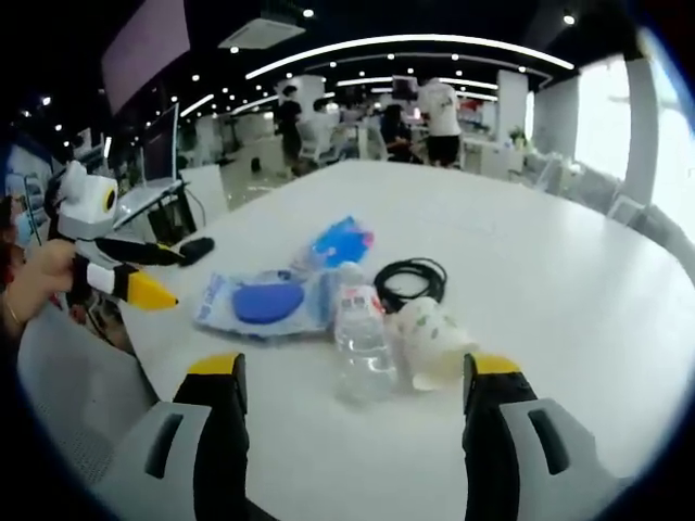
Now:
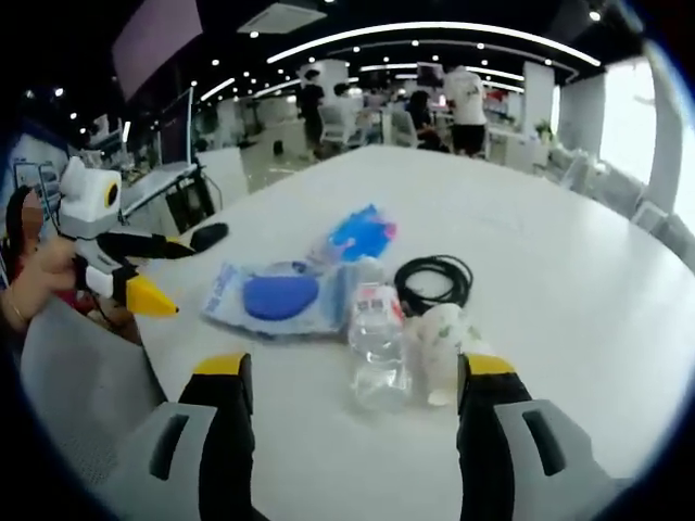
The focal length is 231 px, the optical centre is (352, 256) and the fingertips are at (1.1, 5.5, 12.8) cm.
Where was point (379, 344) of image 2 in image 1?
[363, 335]
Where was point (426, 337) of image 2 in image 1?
[405, 328]
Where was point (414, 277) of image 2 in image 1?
[392, 279]
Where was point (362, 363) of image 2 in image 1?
[348, 356]
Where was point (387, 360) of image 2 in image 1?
[370, 349]
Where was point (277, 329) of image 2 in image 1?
[267, 331]
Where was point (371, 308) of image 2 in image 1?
[354, 305]
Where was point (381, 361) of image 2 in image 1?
[366, 351]
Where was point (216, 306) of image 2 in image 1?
[208, 314]
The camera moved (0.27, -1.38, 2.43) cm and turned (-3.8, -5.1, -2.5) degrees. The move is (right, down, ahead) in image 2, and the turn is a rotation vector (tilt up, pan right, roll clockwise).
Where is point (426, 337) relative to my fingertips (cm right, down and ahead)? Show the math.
Same point in image 1: (405, 328)
Lens distortion: too large to triangulate
Depth ≈ 19.2 cm
Right of the camera ≈ 6.7 cm
Down from the camera ≈ 7.3 cm
Offset = (right, down, depth) - fingertips = (6.7, 7.3, 19.2) - (1.1, 5.5, 12.8) = (5.6, 1.8, 6.4) cm
Would the fingertips close on that exact spot? no
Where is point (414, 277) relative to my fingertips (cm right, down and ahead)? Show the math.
Same point in image 1: (392, 279)
Lens distortion: small
Without the rotation = (392, 279) rotated by (3.8, 5.1, 2.5) degrees = (413, 266)
Disparity in y = 266 - 277 = -11 px
Pixels from centre = 266 - 256 = 10 px
Depth = (focal length · move down - pixels from centre · move ahead) / disparity = (231 · (-1.38) - 10 · 2.43) / (-11) = (-318.78 - 24.3) / (-11) = -343.08 / (-11) = 31.2 cm
Right of the camera ≈ 8.6 cm
Down from the camera ≈ 2.9 cm
Offset = (right, down, depth) - fingertips = (8.6, 2.9, 31.2) - (1.1, 5.5, 12.8) = (7.5, -2.6, 18.4) cm
Would the fingertips close on that exact spot? no
